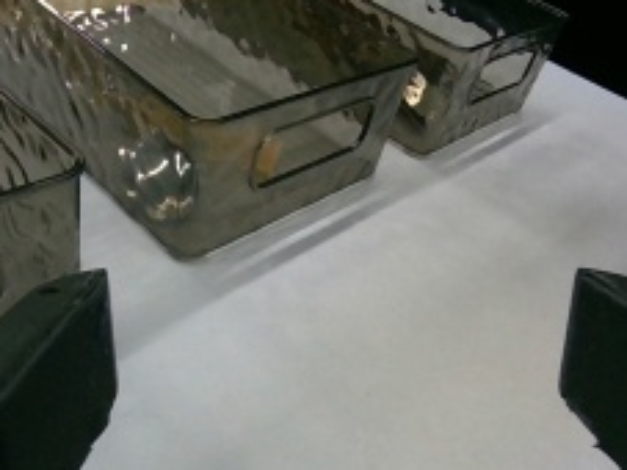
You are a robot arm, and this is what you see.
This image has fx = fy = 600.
### camera to the spot at (299, 358) distance pls
Measure in centimetres.
Roughly 25.2 centimeters

### camera to the spot at (526, 446) distance pls
Measure in centimetres.
Roughly 24.4 centimeters

### camera to the spot at (559, 109) distance pls
Measure in centimetres.
Roughly 51.2 centimeters

### camera to the spot at (299, 324) distance pls
Measure in centimetres.
Roughly 26.6 centimeters

### camera to the spot at (164, 150) distance pls
Measure in centimetres.
Roughly 24.9 centimeters

### camera to the spot at (349, 374) distance pls
Measure in centimetres.
Roughly 25.1 centimeters

### What's the z-distance of the spot at (388, 429) from the camera? Measure in centimetres.
Roughly 23.5 centimeters

### In the actual world, the spot at (299, 358) is how far from the spot at (164, 150)? Measure in centimetres.
Roughly 10.3 centimeters

